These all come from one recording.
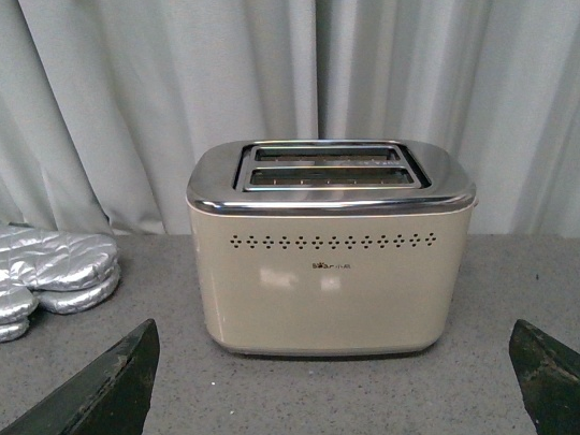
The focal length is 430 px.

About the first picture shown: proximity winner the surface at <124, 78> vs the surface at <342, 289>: the surface at <342, 289>
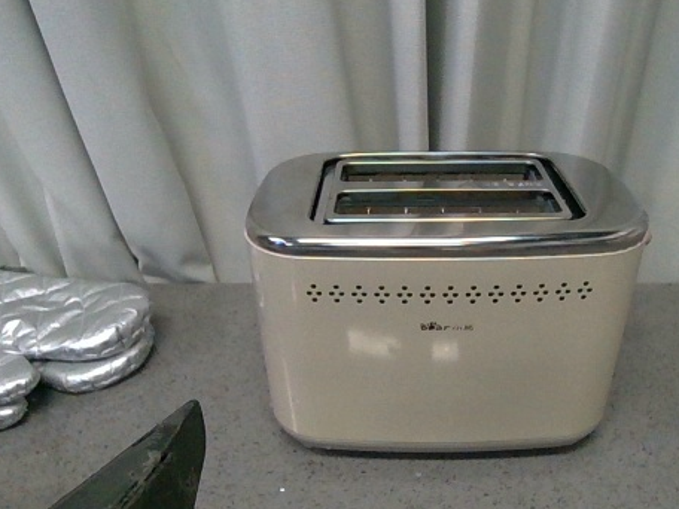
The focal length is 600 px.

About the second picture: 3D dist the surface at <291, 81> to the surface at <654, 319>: 0.413 m
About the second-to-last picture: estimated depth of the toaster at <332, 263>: 0.359 m
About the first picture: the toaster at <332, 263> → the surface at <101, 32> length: 0.415 m
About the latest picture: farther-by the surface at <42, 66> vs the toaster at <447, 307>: 0.199 m
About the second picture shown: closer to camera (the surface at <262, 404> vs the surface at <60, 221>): the surface at <262, 404>
